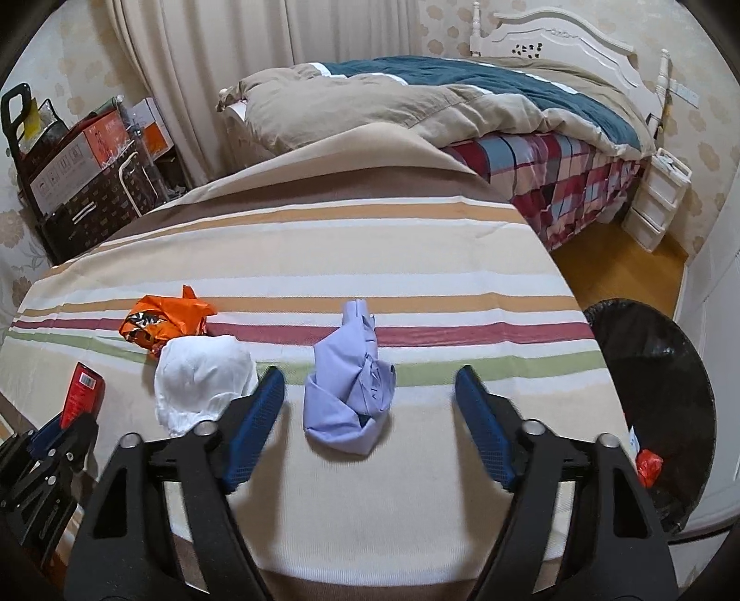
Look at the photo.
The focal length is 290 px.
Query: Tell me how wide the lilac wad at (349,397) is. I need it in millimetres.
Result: about 33 millimetres
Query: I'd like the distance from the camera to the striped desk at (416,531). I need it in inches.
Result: about 3 inches
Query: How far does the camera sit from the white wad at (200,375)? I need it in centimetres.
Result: about 10 centimetres
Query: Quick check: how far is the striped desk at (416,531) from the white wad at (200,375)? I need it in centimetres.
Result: about 11 centimetres
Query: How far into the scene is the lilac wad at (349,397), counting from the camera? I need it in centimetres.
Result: about 10 centimetres
